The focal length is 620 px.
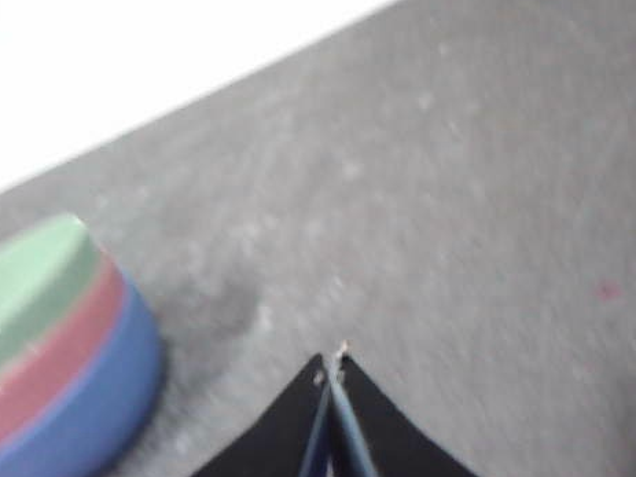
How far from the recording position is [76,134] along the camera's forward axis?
3.073ft

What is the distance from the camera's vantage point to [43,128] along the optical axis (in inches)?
36.90

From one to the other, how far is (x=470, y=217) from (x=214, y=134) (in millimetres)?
418

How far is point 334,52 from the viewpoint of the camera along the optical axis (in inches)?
28.09

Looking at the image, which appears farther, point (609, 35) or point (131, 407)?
point (609, 35)

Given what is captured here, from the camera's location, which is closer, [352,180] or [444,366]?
[444,366]

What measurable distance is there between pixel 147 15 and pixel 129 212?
0.290 meters

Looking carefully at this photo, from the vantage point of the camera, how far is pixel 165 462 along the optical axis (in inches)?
13.64

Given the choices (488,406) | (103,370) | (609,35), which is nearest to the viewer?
(488,406)

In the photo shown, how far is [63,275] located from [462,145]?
0.273m

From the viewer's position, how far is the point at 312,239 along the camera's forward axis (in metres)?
0.443

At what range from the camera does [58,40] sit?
0.843 meters

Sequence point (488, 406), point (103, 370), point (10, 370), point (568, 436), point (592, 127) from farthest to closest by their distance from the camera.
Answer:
point (592, 127) → point (103, 370) → point (10, 370) → point (488, 406) → point (568, 436)

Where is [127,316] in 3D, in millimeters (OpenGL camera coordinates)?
(-106, -44, -346)

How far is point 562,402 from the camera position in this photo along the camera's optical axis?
255 millimetres

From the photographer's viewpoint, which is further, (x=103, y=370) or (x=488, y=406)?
(x=103, y=370)

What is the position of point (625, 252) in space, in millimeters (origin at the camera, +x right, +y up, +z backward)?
(147, -7, -294)

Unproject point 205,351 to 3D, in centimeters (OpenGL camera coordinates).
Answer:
(-7.4, -7.4, -40.7)

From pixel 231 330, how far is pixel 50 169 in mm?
680

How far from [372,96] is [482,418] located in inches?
14.61

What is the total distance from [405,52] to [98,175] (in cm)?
44.0

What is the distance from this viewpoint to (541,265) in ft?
1.031

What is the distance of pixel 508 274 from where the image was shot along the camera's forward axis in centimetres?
32.2
